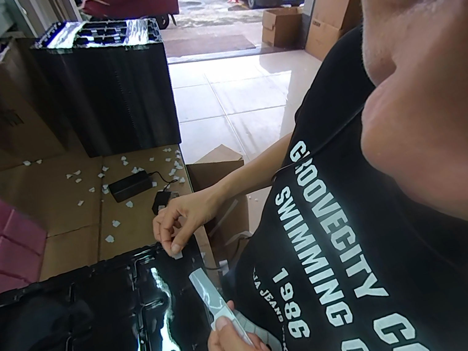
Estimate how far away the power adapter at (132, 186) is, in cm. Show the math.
Opposite edges: (111, 195), (150, 177)
Actual span ≈ 15.0 cm
Span in pixels = √((150 - 111)² + (195 - 177)²) = 43 px
Focal length ≈ 230 px
Depth = focal length × actual span / span in pixels = 230 × 15.0 / 43 = 80.2 cm
